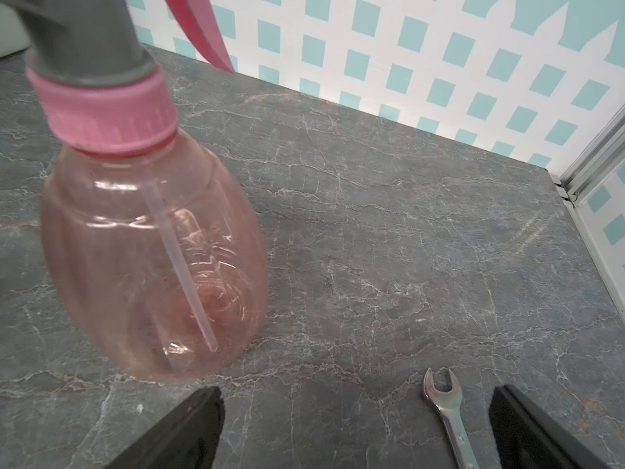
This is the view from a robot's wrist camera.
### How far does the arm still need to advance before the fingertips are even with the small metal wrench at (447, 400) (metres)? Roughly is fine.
Still 0.06 metres.

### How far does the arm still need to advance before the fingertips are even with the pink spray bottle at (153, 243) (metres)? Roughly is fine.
Still 0.02 metres.

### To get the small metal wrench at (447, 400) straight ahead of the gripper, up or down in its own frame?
The gripper should go down.

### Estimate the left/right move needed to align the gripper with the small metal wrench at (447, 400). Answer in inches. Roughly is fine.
It's 2 inches right.

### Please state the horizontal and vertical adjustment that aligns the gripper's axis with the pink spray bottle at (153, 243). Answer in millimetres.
Move the gripper 67 millimetres left and 47 millimetres up.

